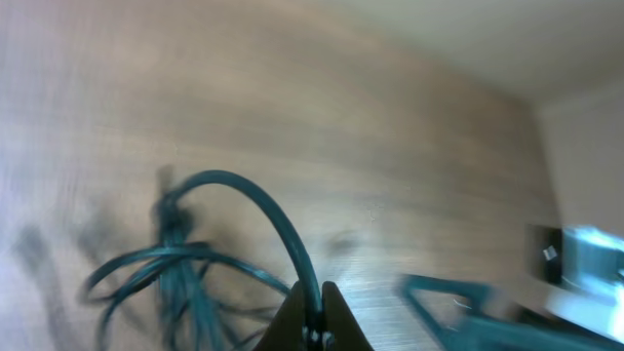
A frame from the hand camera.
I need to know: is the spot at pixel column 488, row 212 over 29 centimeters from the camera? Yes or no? Yes.
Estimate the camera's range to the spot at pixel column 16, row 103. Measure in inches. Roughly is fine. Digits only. 10
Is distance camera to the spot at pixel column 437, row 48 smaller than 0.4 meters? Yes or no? No.
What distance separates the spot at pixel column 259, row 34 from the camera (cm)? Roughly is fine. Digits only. 40
